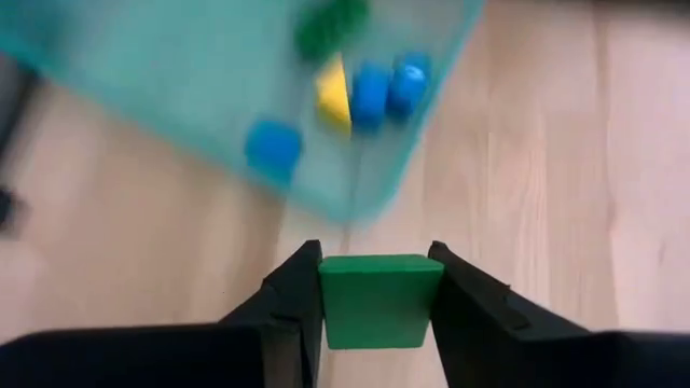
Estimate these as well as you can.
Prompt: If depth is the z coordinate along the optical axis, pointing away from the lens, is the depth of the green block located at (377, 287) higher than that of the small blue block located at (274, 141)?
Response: no

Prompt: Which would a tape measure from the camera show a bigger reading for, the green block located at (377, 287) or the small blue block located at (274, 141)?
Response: the small blue block

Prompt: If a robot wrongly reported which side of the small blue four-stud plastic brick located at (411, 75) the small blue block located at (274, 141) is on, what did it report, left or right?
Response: right

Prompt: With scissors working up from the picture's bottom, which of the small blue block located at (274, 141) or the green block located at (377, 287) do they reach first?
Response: the green block

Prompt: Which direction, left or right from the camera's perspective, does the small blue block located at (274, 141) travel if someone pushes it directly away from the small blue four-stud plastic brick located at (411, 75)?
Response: left

